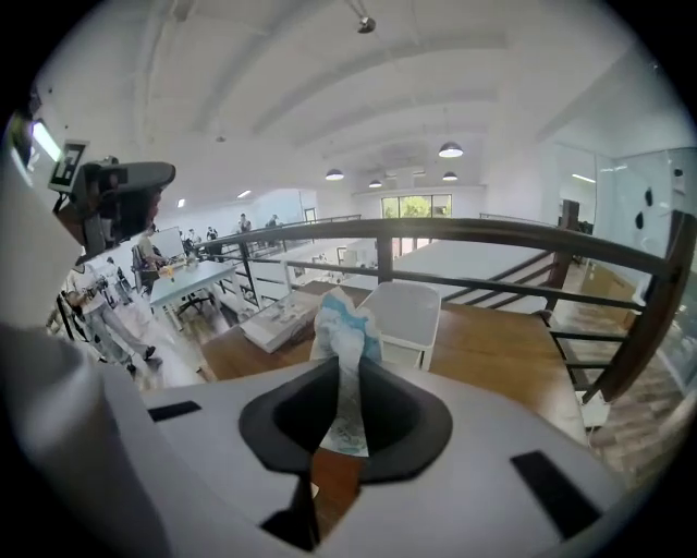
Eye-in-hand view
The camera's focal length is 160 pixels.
[request] Determine whether the spot at pixel column 439, row 143 is located at a distance greater than 7 m from the camera. (yes/no)
[reply] no
[request] Say the depth of the spot at pixel column 267, row 351. Report lengths in metres. Digits only.
[reply] 0.419
[request] What's the camera's distance to the spot at pixel column 268, row 361, in metres? Digits only.
[reply] 0.396
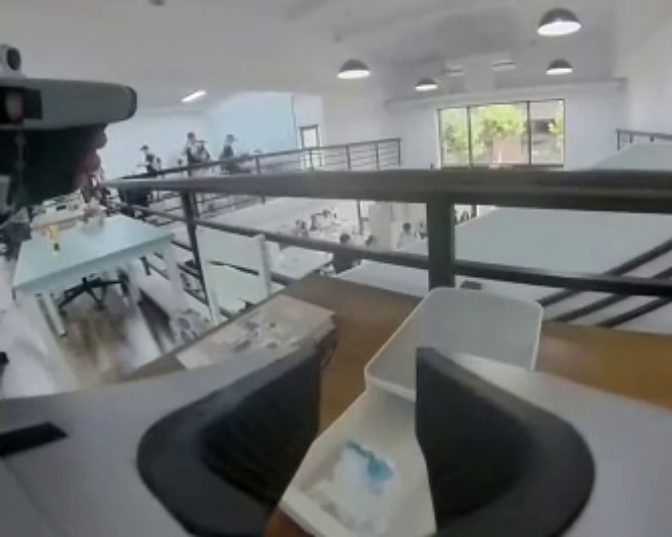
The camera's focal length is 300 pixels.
[request] Determine whether the spot at pixel column 574, row 206 is located at a distance greater than 0.3 m from the camera. (yes/no)
[reply] yes
[request] Say the depth of the spot at pixel column 389, row 399. Report lengths in metres. Digits only.
[reply] 0.403
[request] What's the camera's distance to the spot at pixel column 618, row 208, in metres? Digits only.
[reply] 0.418
